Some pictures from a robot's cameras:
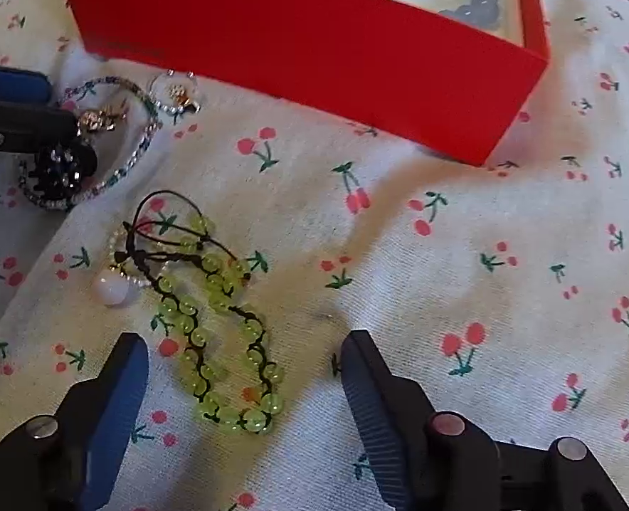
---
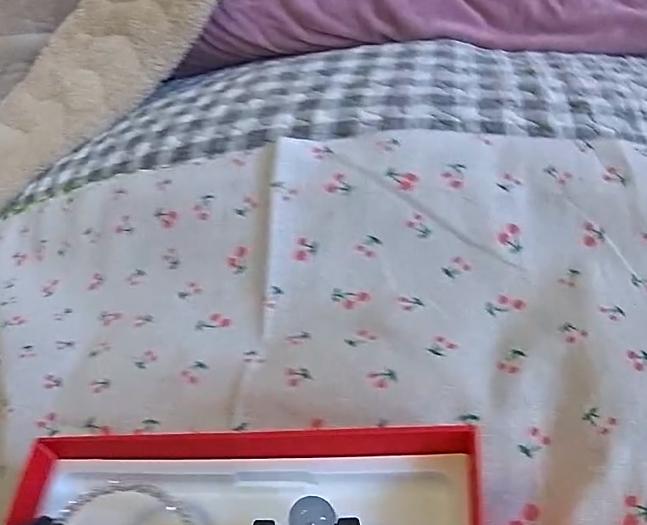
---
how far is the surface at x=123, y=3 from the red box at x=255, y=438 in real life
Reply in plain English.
Approximately 21.5 inches.

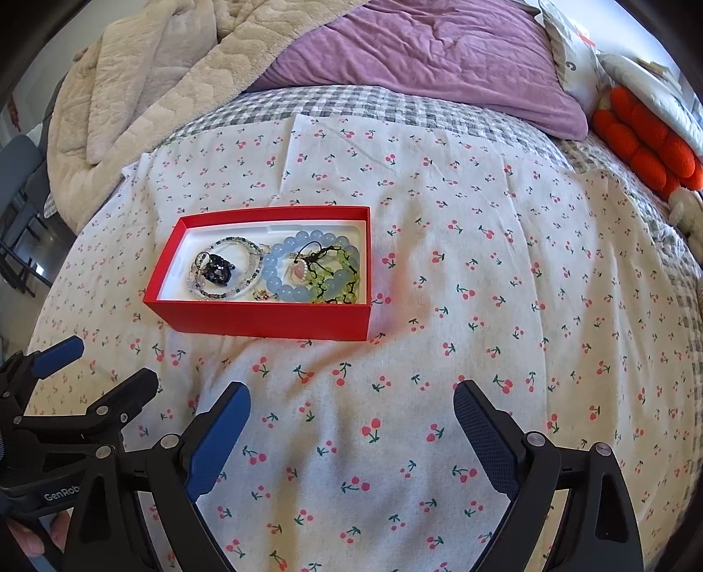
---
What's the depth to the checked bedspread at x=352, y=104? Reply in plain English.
About 13.1 inches.

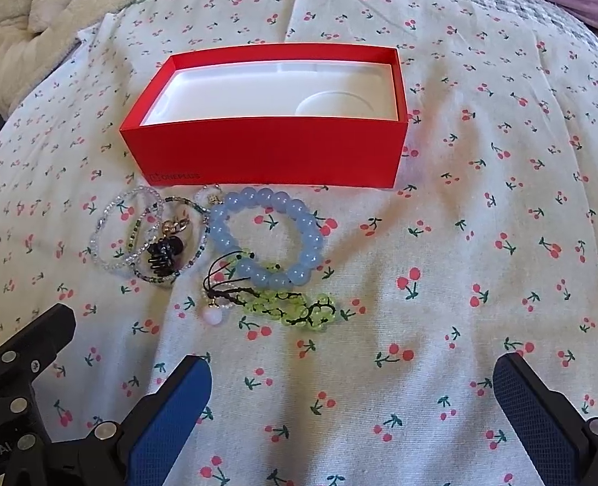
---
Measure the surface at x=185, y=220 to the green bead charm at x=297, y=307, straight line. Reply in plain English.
Around 3.8 inches, point to point.

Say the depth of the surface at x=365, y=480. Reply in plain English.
Somewhere near 4.9 inches.

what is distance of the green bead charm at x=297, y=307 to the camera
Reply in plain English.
About 7.1 inches from the camera.

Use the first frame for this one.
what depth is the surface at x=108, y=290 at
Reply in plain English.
5.0 inches or so.

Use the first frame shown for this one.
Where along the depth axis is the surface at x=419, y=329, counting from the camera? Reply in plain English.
It's 5.0 inches away.

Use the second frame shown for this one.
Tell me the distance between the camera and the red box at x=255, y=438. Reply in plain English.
Its depth is about 6.6 inches.

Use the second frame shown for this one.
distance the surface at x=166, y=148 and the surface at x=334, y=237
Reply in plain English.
About 7.1 inches, straight-line.

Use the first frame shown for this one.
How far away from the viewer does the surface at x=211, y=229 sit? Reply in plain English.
The surface at x=211, y=229 sits about 5.4 inches away.

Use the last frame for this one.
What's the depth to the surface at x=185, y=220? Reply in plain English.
It's roughly 8.5 inches from the lens.

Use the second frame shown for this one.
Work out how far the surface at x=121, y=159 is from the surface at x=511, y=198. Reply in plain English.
They're about 11.9 inches apart.

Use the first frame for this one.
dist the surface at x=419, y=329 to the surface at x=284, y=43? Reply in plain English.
Roughly 4.0 inches.

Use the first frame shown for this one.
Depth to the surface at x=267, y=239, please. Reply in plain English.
5.4 inches, roughly.

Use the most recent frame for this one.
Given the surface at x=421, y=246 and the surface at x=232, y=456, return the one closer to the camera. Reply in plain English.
The surface at x=232, y=456 is in front.

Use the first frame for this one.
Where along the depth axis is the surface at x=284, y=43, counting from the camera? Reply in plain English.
It's 5.3 inches away.

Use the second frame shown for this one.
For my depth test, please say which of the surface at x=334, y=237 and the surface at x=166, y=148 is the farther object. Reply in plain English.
The surface at x=166, y=148 sits farther back.

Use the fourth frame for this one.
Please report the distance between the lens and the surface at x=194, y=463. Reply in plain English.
5.6 inches.

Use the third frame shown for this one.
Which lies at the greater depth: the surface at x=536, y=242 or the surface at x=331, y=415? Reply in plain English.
The surface at x=536, y=242 is further.

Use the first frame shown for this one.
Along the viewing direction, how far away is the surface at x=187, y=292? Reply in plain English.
About 5.1 inches.

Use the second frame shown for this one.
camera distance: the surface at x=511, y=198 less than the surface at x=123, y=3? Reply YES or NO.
YES

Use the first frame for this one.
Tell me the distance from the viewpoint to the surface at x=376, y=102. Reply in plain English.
Somewhere near 5.8 inches.

